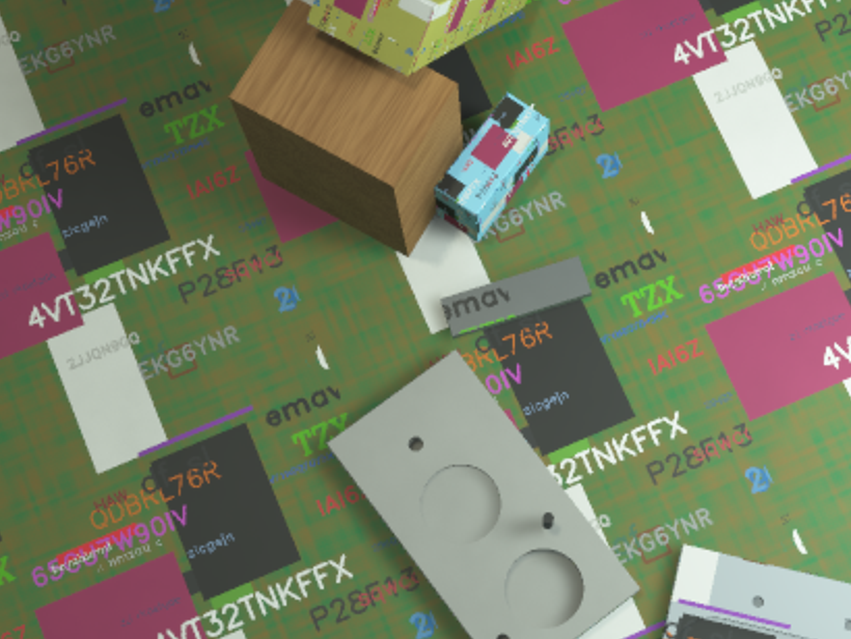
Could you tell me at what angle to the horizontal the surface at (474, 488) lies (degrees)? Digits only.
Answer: 0
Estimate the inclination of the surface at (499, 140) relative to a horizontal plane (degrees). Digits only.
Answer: 0
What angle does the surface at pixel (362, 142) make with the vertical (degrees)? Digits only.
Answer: 90
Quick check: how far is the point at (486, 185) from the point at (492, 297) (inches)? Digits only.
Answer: 2.5
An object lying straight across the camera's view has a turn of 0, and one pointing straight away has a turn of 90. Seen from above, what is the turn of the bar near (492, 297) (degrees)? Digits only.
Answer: 17
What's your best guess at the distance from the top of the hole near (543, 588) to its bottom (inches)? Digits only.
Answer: 0.3
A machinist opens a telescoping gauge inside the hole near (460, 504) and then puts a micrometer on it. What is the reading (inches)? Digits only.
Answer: 1.7
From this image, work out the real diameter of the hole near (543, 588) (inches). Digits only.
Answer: 1.6
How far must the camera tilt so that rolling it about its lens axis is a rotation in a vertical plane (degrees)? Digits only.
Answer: 74
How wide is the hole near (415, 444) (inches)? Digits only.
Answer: 0.3
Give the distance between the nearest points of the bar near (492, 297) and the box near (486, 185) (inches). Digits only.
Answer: 1.0
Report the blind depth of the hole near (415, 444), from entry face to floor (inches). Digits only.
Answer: 0.4
